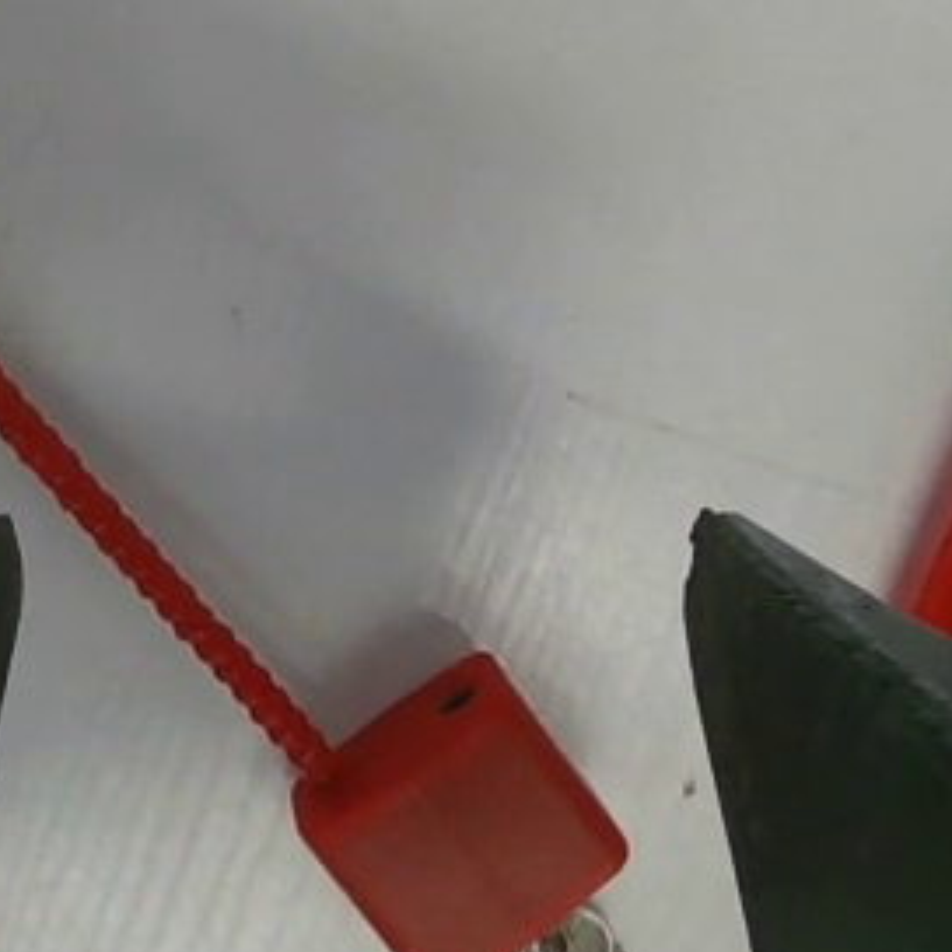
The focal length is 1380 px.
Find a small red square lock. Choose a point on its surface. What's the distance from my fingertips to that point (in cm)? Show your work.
Where the fingertips would meet: at (345, 541), depth ≈ 14.9 cm
Small red square lock: at (449, 817), depth ≈ 17.2 cm
Forward = object depth - fingertip depth = 17.2 - 14.9 = 2.3 cm
Right of the fingertips ≈ 1.3 cm
Down from the fingertips ≈ 3.8 cm
Distance = √(forward² + right² + down²) = √(2.3² + 1.3² + 3.8²) = 4.6 cm
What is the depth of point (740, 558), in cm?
12.9
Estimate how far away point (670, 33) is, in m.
0.185
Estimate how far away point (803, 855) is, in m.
0.110
